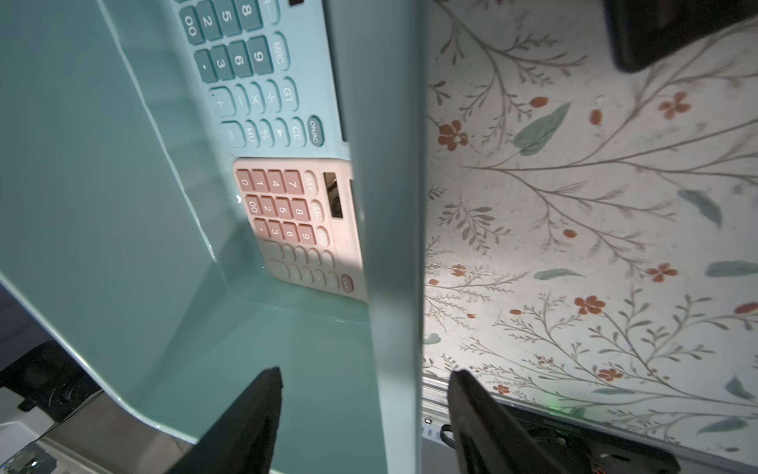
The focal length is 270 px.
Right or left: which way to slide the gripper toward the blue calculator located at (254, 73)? left
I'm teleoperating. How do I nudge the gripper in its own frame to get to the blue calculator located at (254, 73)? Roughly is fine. left: 80 millimeters / up: 98 millimeters / forward: 147 millimeters
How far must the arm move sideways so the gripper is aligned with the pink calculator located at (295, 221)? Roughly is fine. left: 65 millimeters
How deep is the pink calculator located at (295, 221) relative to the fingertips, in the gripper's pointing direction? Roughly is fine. ~151 millimeters
